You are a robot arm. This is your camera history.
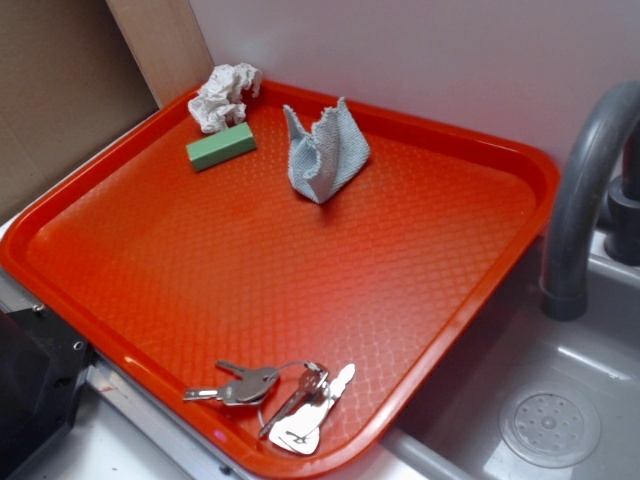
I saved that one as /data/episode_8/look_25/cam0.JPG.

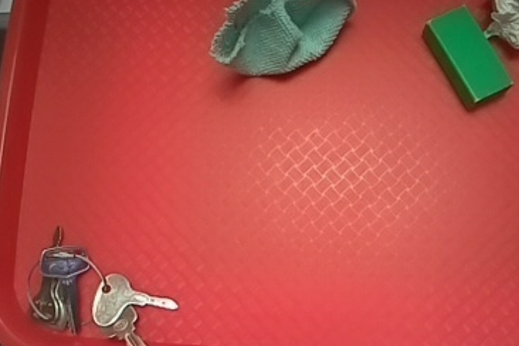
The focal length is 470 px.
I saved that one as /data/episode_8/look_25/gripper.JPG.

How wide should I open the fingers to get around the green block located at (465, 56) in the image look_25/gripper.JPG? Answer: A grasp on the green block located at (465, 56) in the image look_25/gripper.JPG requires a jaw opening of about 3.7 cm.
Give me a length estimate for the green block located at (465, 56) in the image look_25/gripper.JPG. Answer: Based on the photo, the length of the green block located at (465, 56) in the image look_25/gripper.JPG is estimated at 6.5 cm.
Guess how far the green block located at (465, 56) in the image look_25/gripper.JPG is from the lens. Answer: The photo places the green block located at (465, 56) in the image look_25/gripper.JPG at a depth of 30.0 cm.
